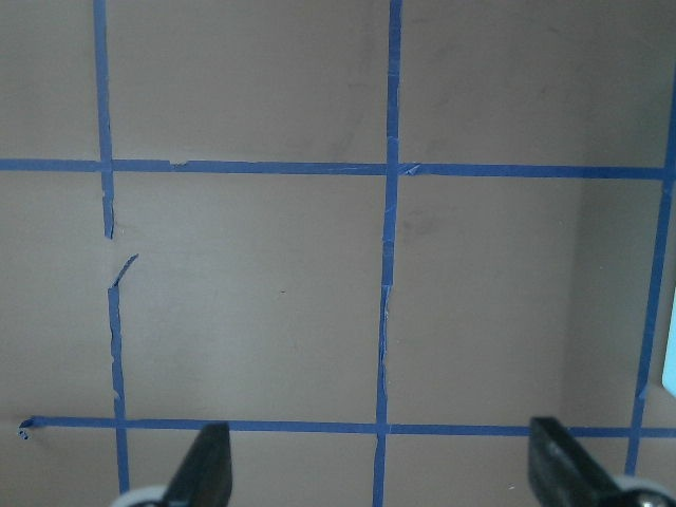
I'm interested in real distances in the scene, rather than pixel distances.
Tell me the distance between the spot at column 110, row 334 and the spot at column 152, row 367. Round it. 5 centimetres
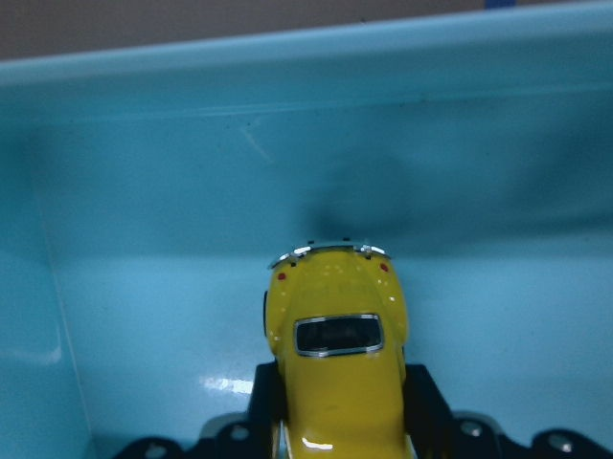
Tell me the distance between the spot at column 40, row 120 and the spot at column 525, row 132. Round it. 19 centimetres
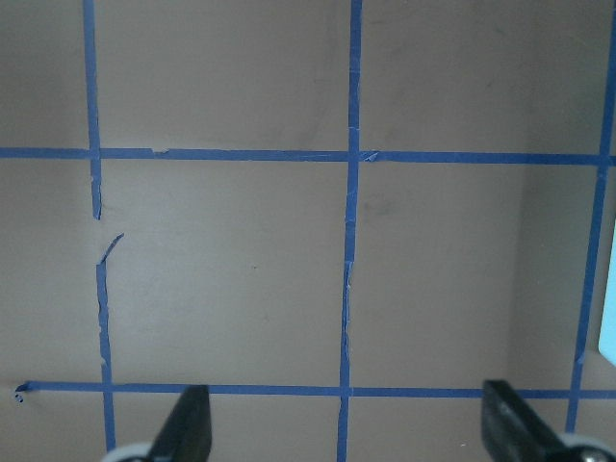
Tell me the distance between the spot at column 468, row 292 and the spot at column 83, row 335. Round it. 39 centimetres
